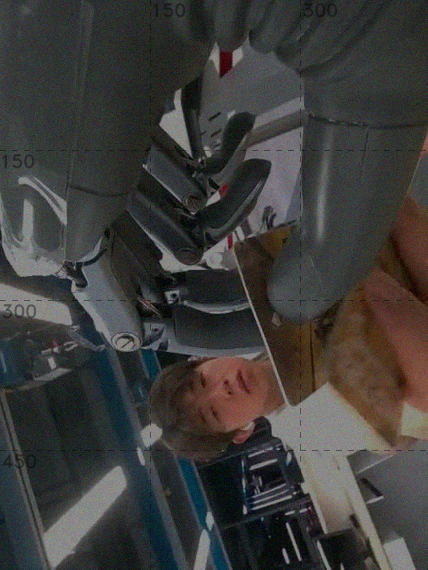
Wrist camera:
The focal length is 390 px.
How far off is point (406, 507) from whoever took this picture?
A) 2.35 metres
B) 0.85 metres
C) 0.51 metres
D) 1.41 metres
A) 2.35 metres
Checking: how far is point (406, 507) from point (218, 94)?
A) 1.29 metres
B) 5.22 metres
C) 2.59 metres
C) 2.59 metres
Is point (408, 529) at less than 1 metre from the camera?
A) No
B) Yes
A) No
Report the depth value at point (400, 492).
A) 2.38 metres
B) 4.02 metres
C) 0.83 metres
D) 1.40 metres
A) 2.38 metres
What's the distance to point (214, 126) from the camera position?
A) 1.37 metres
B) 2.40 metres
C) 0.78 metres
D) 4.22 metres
A) 1.37 metres
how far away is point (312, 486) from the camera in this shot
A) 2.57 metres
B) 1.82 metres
A) 2.57 metres
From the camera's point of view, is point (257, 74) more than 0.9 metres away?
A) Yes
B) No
A) Yes
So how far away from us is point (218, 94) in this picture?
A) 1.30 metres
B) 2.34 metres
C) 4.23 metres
A) 1.30 metres
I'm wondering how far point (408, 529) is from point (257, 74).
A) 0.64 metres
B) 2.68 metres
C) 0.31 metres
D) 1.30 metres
B) 2.68 metres
